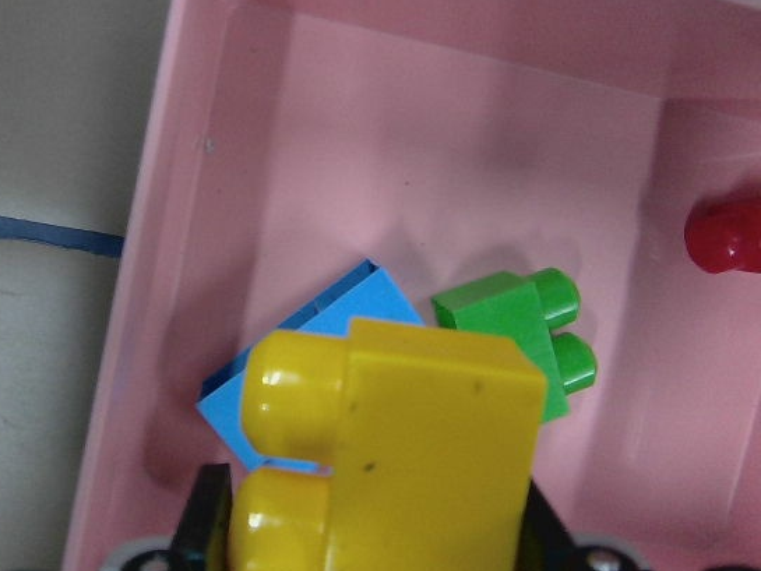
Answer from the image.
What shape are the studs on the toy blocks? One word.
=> Cylindrical
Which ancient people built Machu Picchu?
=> The Inca built Machu Picchu.
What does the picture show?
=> A gripper holds a yellow toy block over a pink container with blue and green blocks inside and a red object at the right.
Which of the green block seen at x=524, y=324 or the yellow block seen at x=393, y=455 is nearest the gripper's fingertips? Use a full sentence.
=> Between the green block seen at x=524, y=324 and the yellow block seen at x=393, y=455, the end effector is closest to the yellow block.
